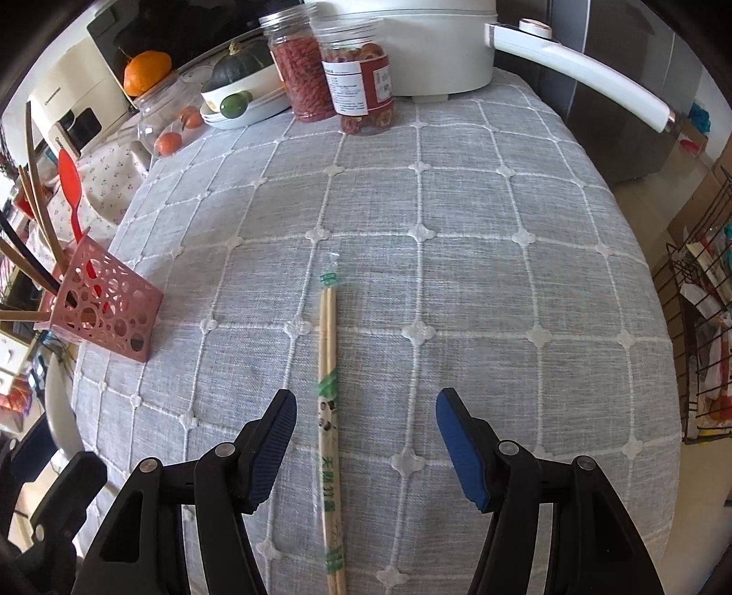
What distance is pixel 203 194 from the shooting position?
0.239 metres

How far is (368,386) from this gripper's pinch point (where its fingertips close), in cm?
2.1

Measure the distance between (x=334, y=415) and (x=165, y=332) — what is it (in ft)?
0.521

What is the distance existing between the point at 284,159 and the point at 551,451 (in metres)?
0.314

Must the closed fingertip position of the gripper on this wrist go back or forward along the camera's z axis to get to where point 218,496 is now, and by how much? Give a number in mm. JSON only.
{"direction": "back", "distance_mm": 75}

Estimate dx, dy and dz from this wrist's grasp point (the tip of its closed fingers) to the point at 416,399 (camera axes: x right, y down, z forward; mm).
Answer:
(24, 4, 13)

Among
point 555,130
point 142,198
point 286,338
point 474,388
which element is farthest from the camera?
point 142,198

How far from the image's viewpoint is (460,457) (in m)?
0.084

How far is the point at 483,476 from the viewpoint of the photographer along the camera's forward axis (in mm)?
66

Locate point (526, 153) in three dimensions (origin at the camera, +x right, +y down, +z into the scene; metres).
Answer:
(0.144, -0.153, 0.193)

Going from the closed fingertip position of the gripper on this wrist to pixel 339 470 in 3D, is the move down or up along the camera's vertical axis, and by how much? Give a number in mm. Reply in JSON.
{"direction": "down", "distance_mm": 42}

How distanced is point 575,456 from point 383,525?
0.112m

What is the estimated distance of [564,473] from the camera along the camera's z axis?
62mm

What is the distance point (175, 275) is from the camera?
0.675 ft

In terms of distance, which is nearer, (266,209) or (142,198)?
(266,209)

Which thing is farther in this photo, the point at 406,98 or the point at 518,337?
the point at 406,98

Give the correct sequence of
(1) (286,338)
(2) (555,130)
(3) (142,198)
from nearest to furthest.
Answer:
(1) (286,338) < (2) (555,130) < (3) (142,198)

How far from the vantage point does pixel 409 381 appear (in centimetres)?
14.6

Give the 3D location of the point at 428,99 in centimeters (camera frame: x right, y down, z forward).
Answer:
(6.6, -24.5, 23.4)

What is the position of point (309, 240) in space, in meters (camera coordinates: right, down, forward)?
(-0.042, -0.058, 0.191)

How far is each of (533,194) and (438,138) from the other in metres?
0.102

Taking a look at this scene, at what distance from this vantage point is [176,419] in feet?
0.518

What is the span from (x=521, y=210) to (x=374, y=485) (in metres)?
0.204

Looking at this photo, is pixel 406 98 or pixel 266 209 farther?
pixel 406 98

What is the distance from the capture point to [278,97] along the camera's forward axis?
0.800ft

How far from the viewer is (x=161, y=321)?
19.2 centimetres

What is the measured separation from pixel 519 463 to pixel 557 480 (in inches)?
0.61
